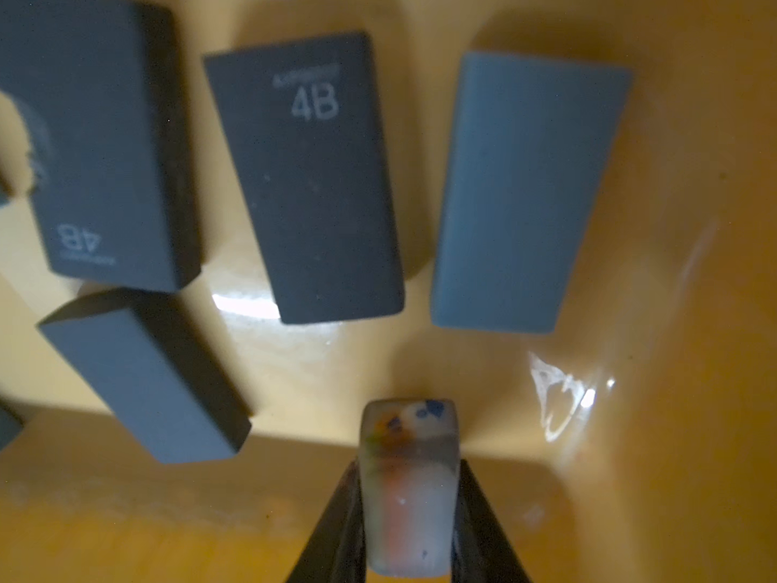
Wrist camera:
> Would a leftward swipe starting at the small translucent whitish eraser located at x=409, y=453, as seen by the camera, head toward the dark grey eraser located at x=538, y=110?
no
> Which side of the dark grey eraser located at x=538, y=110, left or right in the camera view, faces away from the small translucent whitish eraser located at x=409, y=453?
right
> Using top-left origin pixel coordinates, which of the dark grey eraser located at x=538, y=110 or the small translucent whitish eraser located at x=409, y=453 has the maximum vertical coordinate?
the small translucent whitish eraser
